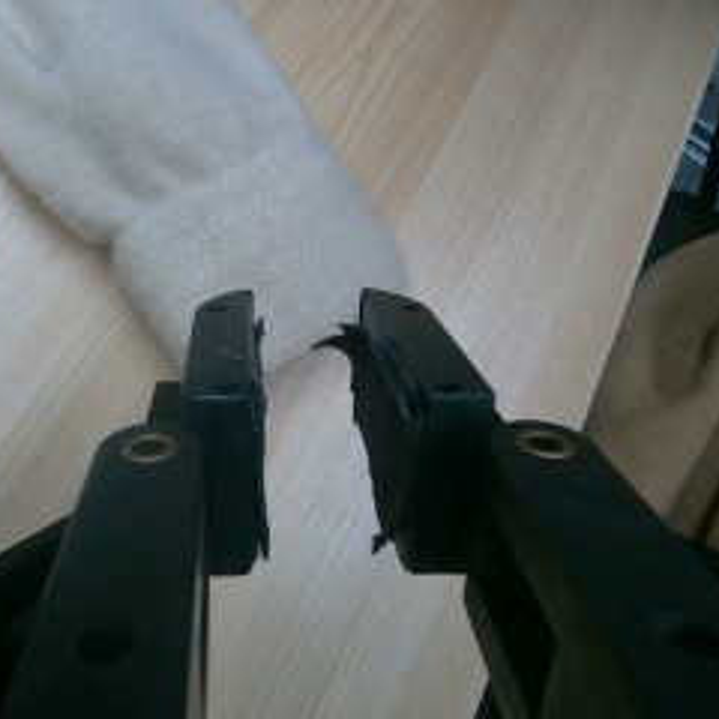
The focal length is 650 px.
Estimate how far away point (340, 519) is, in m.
0.18
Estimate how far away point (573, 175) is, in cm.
23.2
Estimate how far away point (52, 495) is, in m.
0.17
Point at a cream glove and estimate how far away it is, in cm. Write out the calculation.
Position in the image: (133, 106)
Edge pixels: (55, 214), (268, 59)
Apparent size = sqrt((268 - 55)^2 + (214 - 59)^2) = 263 px
True size: about 7.6 cm
Distance = focal length * true size / apparent size = 650 * 7.6 / 263 = 18.8 cm
